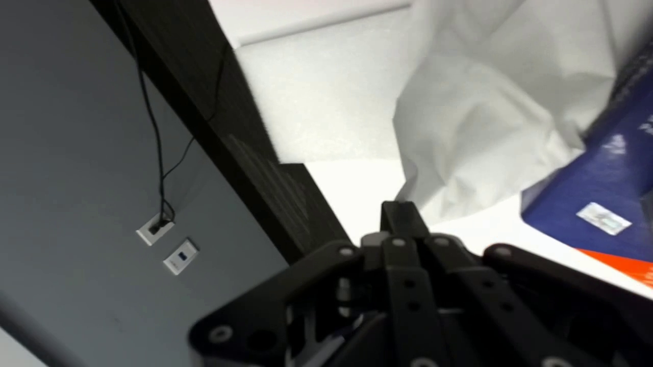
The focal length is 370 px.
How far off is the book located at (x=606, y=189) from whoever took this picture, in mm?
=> Around 224mm.
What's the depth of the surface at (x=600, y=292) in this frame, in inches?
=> It's 4.0in away.
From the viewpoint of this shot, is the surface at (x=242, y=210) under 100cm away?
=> No.
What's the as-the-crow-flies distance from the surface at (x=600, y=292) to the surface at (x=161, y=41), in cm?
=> Around 157.2cm.
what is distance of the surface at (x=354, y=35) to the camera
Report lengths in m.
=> The surface at (x=354, y=35) sits about 0.271m away.
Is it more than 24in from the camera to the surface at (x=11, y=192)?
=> Yes.
